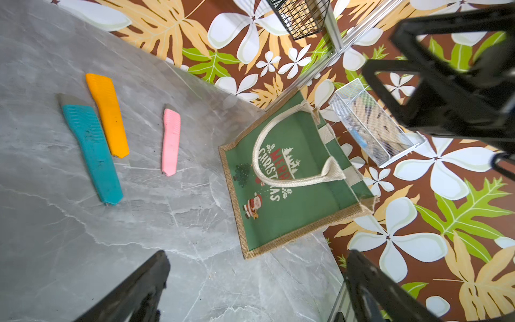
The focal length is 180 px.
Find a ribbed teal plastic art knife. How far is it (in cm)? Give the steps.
Pixel: (81, 117)
Endpoints: (71, 95), (118, 202)
Span in pixels = sqrt((118 - 71)^2 + (202 - 95)^2) = 117 px
Actual span ≈ 16.8 cm
Distance from the camera = focal length * actual span / span in pixels = 180 * 16.8 / 117 = 25.8 cm
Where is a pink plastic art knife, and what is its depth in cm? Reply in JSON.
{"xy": [170, 117], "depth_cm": 37.1}
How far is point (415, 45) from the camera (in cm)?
12.3
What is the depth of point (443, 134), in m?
0.166
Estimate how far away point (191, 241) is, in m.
0.294
